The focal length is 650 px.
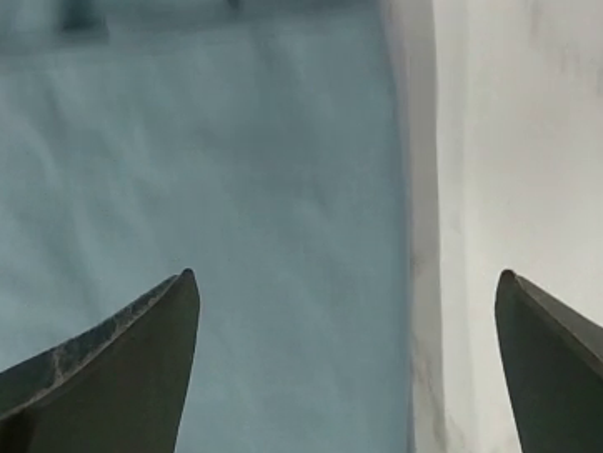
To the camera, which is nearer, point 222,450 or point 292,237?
point 292,237

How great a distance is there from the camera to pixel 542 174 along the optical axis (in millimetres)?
221

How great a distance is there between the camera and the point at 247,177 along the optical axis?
0.267m

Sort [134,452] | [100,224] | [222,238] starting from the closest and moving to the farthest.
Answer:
1. [134,452]
2. [222,238]
3. [100,224]

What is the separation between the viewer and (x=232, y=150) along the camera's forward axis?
0.267 meters

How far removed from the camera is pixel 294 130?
0.834 feet

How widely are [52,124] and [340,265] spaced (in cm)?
14.7

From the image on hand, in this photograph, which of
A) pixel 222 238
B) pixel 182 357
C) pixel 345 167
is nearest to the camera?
pixel 182 357

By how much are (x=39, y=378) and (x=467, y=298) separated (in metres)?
0.180

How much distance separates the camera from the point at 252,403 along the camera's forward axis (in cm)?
29.1

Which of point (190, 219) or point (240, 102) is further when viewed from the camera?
point (190, 219)

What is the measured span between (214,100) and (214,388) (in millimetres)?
127

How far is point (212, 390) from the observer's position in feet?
0.977

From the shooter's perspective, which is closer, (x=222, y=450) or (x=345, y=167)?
(x=345, y=167)

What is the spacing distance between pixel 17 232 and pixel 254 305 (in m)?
0.127

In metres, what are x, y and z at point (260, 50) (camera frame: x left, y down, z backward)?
(0.016, -0.068, -0.252)

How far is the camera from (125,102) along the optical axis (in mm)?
282

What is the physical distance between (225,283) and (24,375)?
188mm

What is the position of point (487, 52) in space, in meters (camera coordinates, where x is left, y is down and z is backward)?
(-0.065, -0.060, -0.219)

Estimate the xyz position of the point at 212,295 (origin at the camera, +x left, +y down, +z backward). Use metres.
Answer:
(0.038, 0.030, -0.286)

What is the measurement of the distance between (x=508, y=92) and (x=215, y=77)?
0.378 feet

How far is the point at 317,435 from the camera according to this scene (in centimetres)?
28.2

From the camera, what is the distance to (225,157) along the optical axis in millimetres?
269
